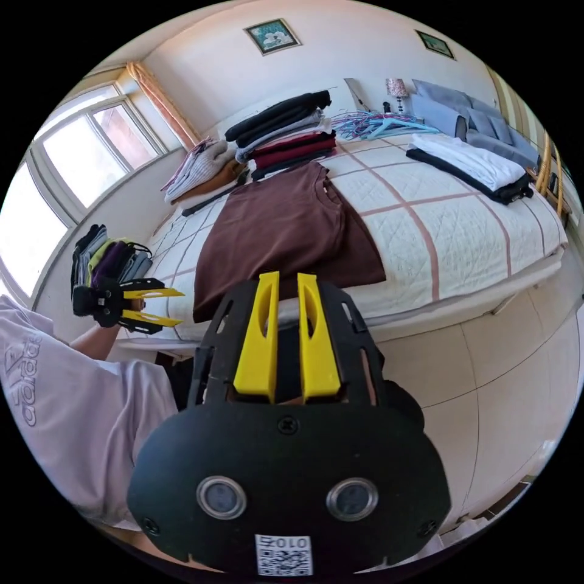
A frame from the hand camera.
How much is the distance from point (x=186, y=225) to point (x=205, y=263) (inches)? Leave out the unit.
23.2
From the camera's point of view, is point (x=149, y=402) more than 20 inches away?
no
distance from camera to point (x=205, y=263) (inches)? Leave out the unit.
17.2
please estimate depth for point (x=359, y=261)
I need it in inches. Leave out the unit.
11.3
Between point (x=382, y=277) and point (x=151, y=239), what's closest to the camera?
point (x=382, y=277)
